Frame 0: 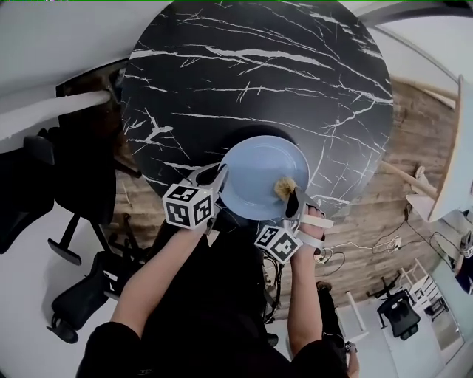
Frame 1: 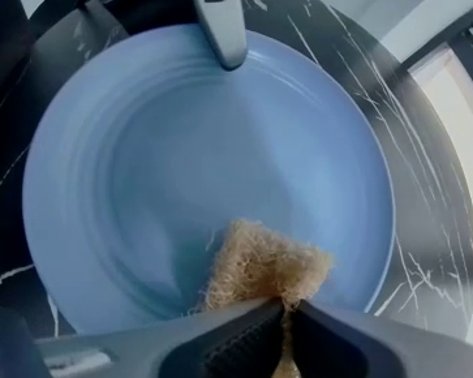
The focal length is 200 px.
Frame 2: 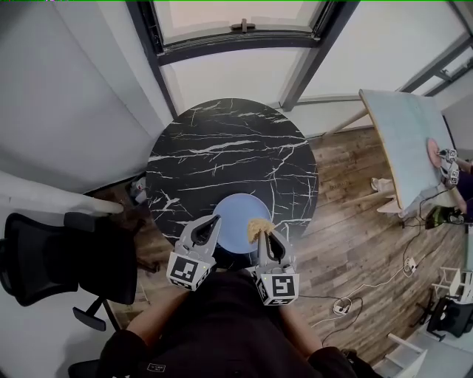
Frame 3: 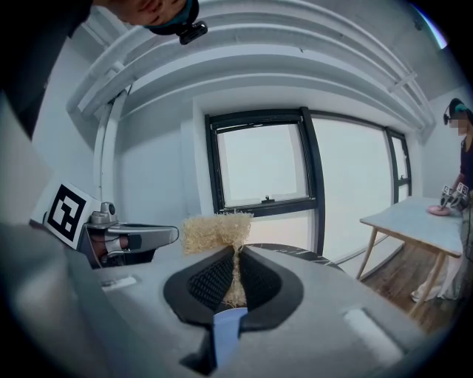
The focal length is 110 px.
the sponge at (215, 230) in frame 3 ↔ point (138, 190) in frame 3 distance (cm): 92.2
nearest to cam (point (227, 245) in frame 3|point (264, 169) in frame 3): point (227, 245) in frame 3
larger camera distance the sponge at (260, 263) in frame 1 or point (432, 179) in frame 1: point (432, 179) in frame 1
